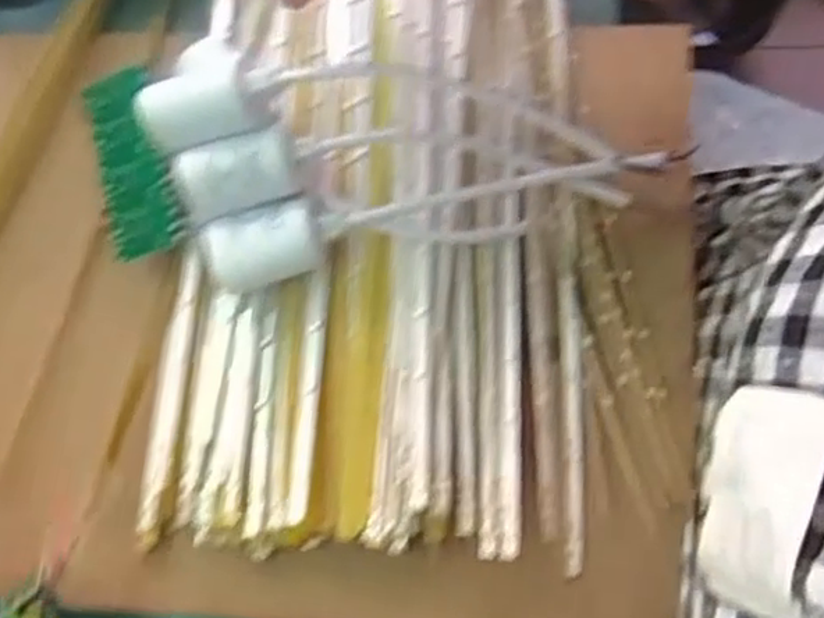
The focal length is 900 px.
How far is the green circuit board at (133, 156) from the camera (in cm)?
39.2
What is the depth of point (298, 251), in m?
0.354
